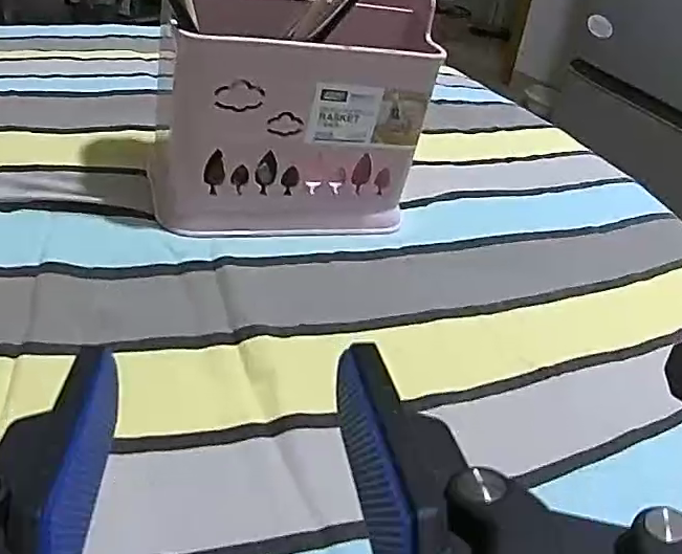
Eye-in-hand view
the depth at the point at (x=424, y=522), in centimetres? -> 8cm
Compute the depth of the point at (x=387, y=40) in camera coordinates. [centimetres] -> 36cm
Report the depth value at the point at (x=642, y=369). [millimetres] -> 326mm
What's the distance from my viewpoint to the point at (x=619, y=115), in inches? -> 49in
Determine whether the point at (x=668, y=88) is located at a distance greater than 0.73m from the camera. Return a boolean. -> True
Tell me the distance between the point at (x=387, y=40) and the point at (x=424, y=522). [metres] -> 0.33m
